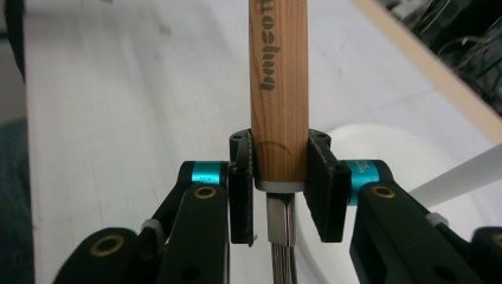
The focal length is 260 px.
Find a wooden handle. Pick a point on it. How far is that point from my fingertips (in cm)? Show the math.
Where the fingertips would meet: pixel (270, 161), depth ≈ 11.2 cm
Wooden handle: pixel (277, 15), depth ≈ 8.8 cm
Forward = object depth - fingertip depth = 8.8 - 11.2 = -2.4 cm
Right of the fingertips ≈ 0.0 cm
Down from the fingertips ≈ -5.2 cm
Distance = √(forward² + right² + down²) = √((-2.4)² + 0.0² + (-5.2)²) = 5.7 cm
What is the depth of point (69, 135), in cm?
26.2
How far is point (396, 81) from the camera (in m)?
0.36
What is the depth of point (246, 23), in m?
0.39
